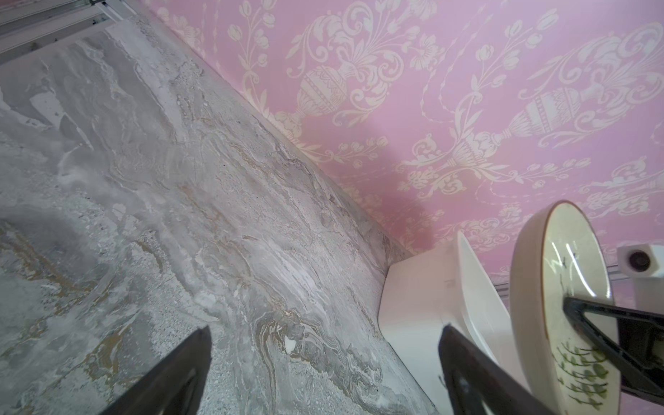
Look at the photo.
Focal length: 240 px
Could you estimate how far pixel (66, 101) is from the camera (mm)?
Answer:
Pixel (66, 101) sits about 235 millimeters away.
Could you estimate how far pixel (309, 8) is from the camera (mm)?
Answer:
Pixel (309, 8) sits about 350 millimeters away.
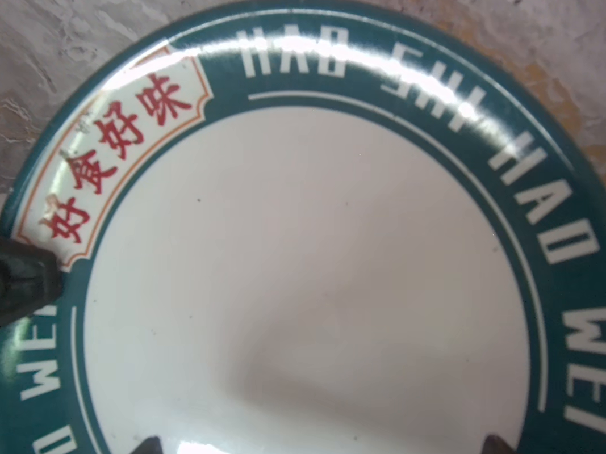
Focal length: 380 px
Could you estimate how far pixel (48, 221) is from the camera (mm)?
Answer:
Pixel (48, 221) sits about 130 millimeters away.
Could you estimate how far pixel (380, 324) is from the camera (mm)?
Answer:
Pixel (380, 324) sits about 108 millimeters away.
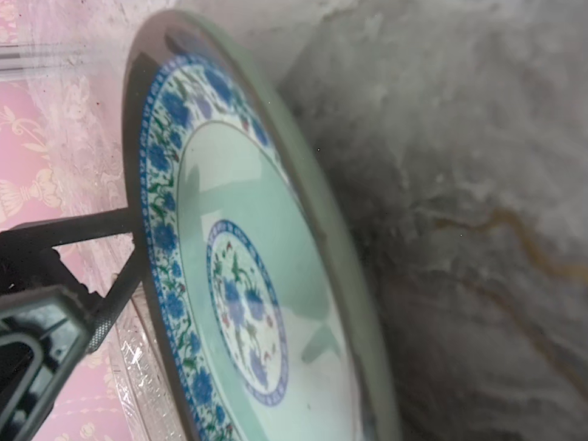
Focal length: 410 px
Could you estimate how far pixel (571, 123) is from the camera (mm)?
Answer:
Pixel (571, 123) sits about 49 millimeters away.
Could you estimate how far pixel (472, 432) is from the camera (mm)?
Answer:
Pixel (472, 432) sits about 70 millimeters away.
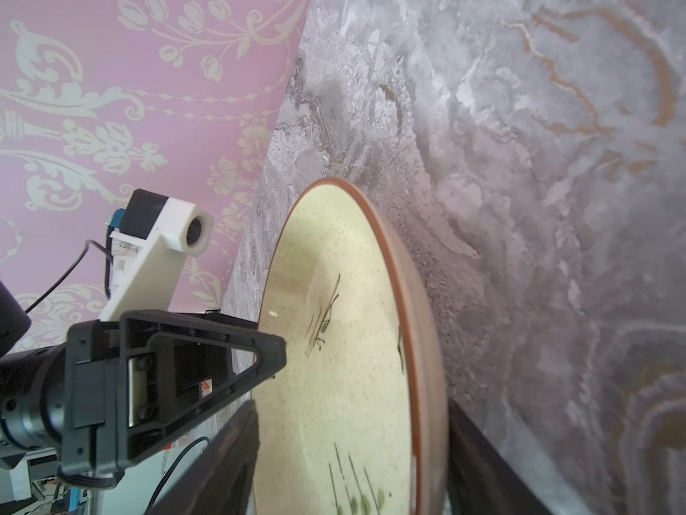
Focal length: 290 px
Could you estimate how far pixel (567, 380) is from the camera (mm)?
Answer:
Pixel (567, 380) sits about 89 millimeters away.
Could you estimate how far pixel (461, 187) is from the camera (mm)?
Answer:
Pixel (461, 187) sits about 124 millimeters away.
